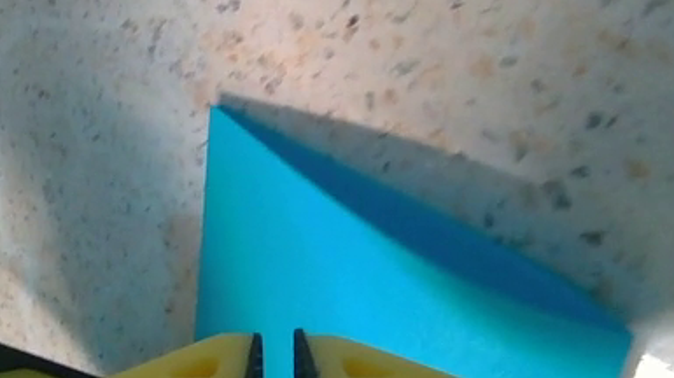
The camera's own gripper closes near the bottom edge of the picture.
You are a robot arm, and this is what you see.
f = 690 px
the paper near (372, 263) horizontal side vs hand ... right
